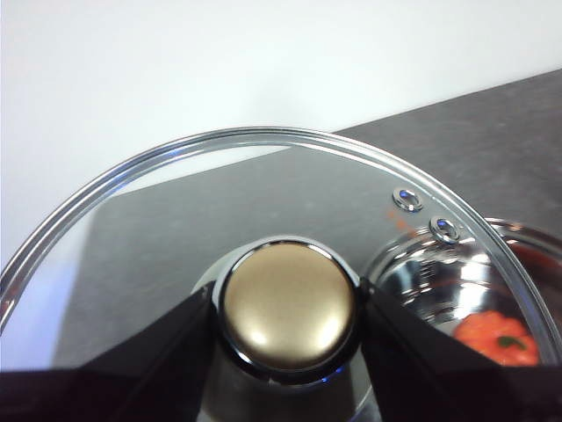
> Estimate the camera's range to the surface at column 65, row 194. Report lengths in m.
Approximately 0.834 metres
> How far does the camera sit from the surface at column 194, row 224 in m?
Approximately 0.748 metres
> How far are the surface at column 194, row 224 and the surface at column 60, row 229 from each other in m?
Approximately 0.579 metres
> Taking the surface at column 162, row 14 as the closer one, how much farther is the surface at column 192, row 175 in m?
Approximately 0.221 metres
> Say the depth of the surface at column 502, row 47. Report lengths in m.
Approximately 0.783 metres
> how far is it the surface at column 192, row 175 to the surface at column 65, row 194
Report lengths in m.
Approximately 0.261 metres
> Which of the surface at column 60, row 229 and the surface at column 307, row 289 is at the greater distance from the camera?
The surface at column 60, row 229
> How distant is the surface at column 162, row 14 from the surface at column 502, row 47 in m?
Approximately 0.637 metres
